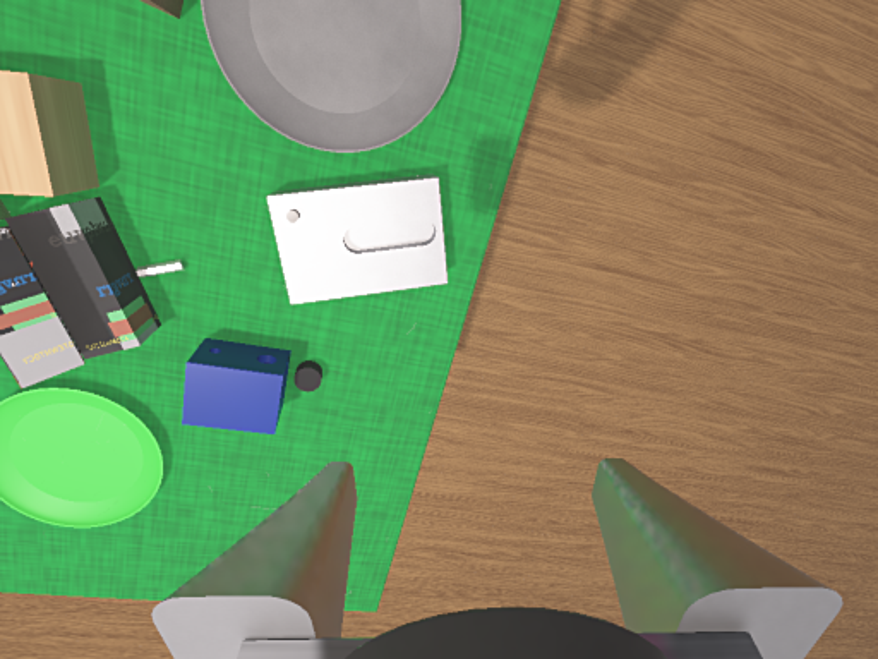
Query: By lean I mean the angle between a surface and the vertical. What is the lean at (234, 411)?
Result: 90 deg.
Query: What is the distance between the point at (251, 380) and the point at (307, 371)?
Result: 5 cm.
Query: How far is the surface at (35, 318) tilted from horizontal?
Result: 32 deg.
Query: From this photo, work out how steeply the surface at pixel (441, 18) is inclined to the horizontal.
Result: 27 deg.
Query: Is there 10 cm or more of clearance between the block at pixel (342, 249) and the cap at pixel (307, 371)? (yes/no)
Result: No.
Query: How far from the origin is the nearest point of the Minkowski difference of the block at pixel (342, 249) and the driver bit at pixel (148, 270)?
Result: 7 cm.
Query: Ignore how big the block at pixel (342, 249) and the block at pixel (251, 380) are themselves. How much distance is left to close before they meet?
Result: 5 cm.
